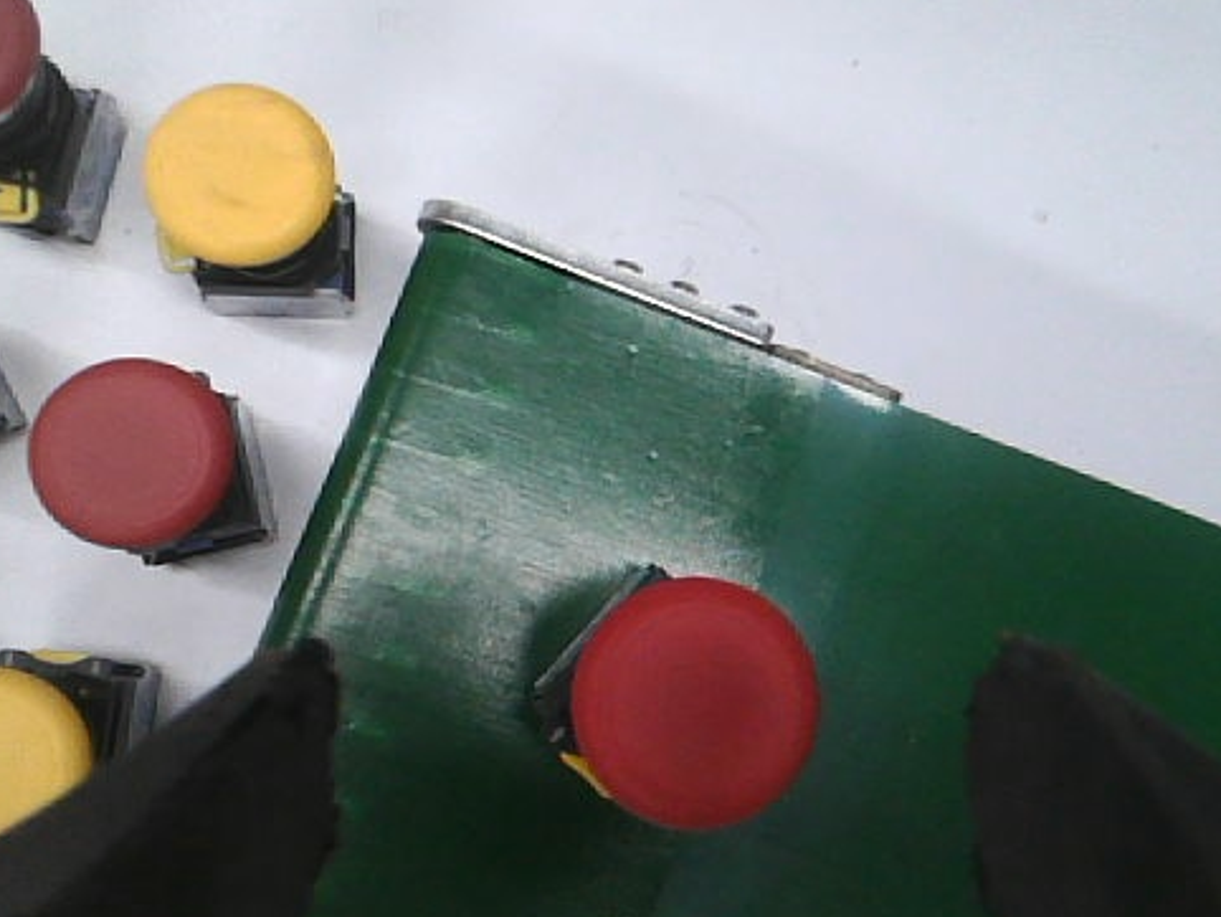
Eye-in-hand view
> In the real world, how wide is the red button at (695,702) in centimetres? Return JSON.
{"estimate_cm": 3.9}
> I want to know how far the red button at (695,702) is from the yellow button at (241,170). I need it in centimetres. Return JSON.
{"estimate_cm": 14.7}
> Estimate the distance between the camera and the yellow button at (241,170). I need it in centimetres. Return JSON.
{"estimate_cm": 25.5}
